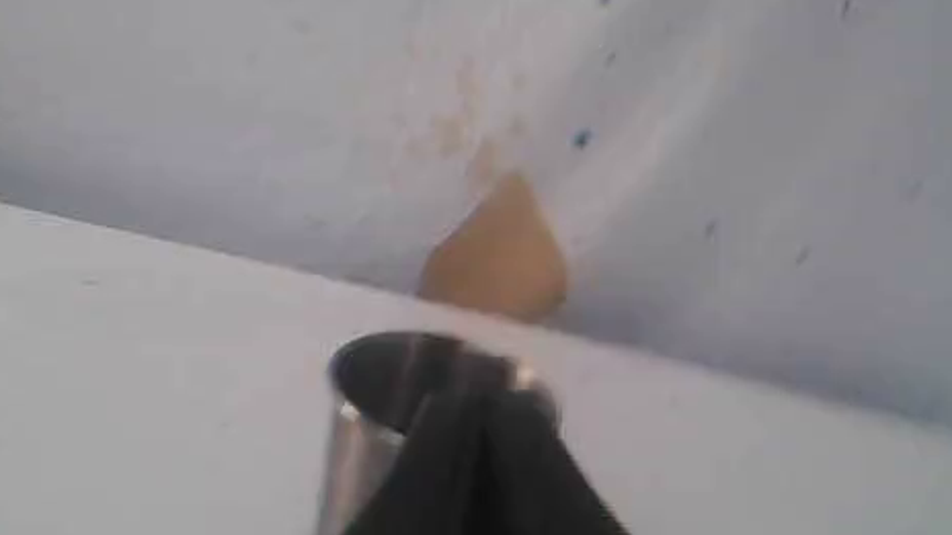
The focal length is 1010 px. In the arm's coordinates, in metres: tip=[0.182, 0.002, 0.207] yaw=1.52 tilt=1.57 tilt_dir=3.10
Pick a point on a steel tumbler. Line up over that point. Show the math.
Steel tumbler: at (353, 458)
Where the gripper would land: below the picture
Error right in the picture ≈ -0.006 m
Error up in the picture ≈ 0.197 m
Picture right, in the arm's axes = (cos(yaw), sin(yaw)) = (cos(1.52), sin(1.52)) = (0.051, 0.999)
Picture up, in the arm's axes = (-sin(yaw), cos(yaw)) = (-0.999, 0.051)
Move = error right × picture right + error up × picture up = -0.006 × (0.051, 0.999) + 0.197 × (-0.999, 0.051) = (-0.197, 0.004) m
Goal = tip + move = (0.182, 0.002) + (-0.197, 0.004) = (-0.015, 0.006) m
Length of the move = √((-0.197)² + 0.004²) = 0.197 m
Lined up already (within 0.02 m)? 0.197 ≥ 0.02, so no
